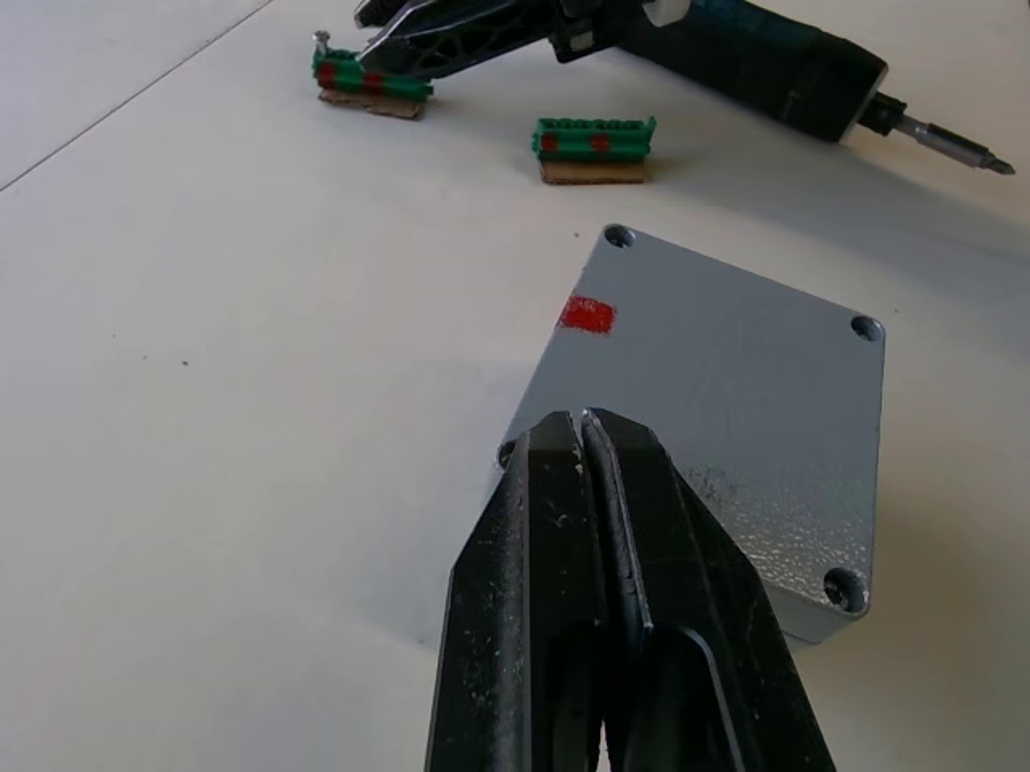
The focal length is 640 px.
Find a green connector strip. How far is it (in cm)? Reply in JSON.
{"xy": [559, 137], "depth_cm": 24.3}
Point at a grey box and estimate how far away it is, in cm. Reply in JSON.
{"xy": [752, 377], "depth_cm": 13.2}
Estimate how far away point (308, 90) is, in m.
0.266
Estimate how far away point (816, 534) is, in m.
0.119
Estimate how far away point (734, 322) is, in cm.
14.1
